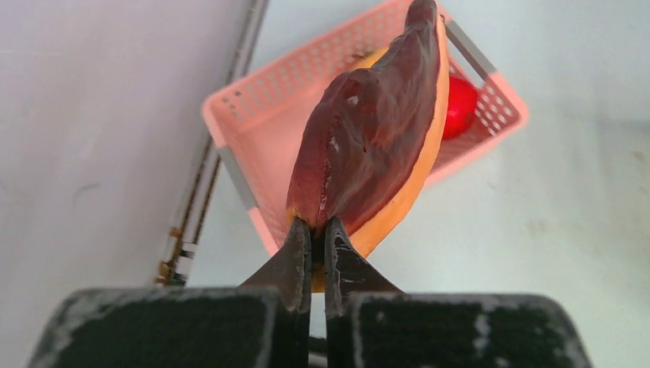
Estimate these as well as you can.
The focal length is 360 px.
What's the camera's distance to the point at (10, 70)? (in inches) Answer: Close to 10.8 in.
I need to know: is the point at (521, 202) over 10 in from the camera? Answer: Yes.
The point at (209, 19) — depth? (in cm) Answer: It's about 51.2 cm away.
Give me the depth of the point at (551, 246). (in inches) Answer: Its depth is about 15.5 in.
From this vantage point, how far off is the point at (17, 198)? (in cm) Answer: It's roughly 29.6 cm from the lens.
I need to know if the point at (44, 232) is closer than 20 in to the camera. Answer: Yes.
